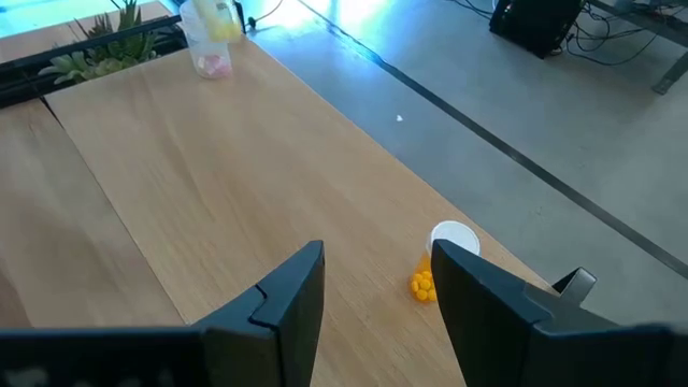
the white cap forward separation from the gripper tips along the tool axis	0.069 m.
required lateral move for the white cap	Right.
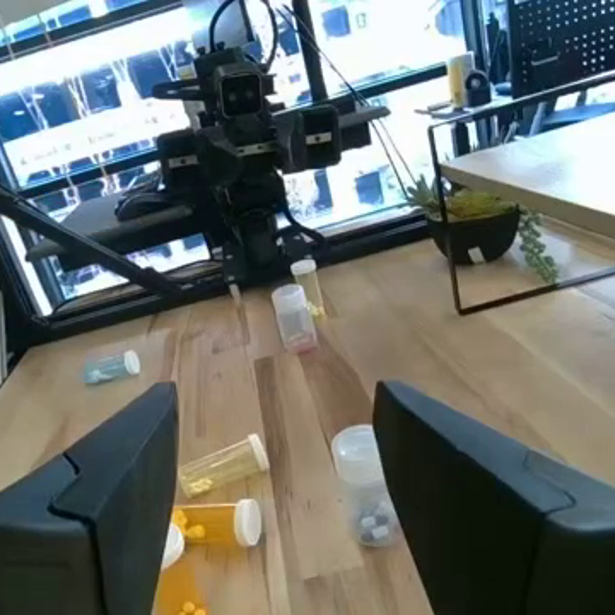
the white cap near 246,509 forward separation from the gripper tips along the tool axis	0.170 m.
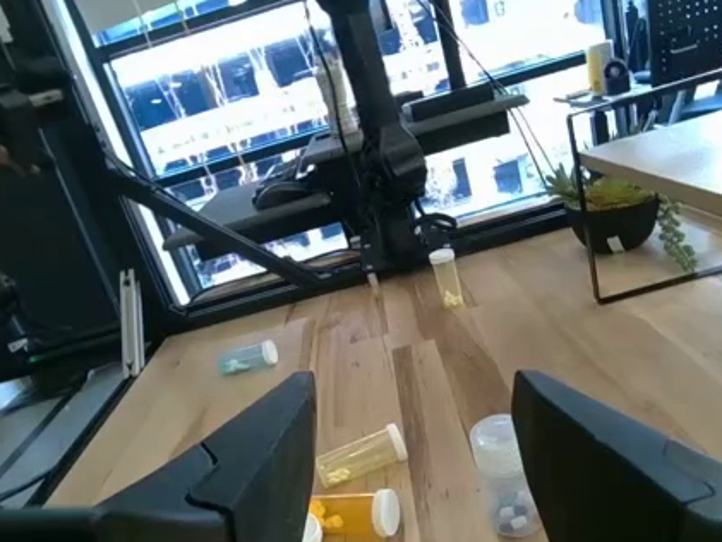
the white cap near 385,501 forward separation from the gripper tips along the tool axis	0.169 m.
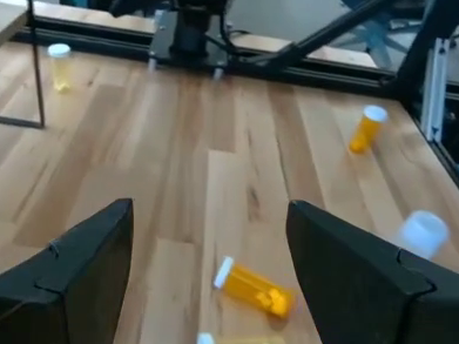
the white cap near 59,49 forward separation from the gripper tips along the tool axis	0.411 m.
